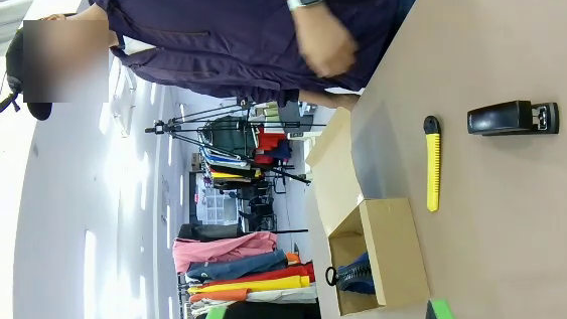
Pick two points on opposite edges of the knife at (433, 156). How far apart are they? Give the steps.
Physical size: about 14.3 cm
Edges: (431, 116), (436, 210)
Apparent size = sqrt((436 - 431)^2 + (210 - 116)^2) = 94 px
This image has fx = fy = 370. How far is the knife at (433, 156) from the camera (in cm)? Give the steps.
Depth = focal length * physical size / apparent size = 370 * 14.3 / 94 = 56.3 cm
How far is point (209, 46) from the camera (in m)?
0.66
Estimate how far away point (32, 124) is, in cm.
212.2
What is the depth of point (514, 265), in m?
0.39
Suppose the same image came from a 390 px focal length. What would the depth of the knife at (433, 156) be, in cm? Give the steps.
Depth = focal length * physical size / apparent size = 390 * 14.3 / 94 = 59.3 cm
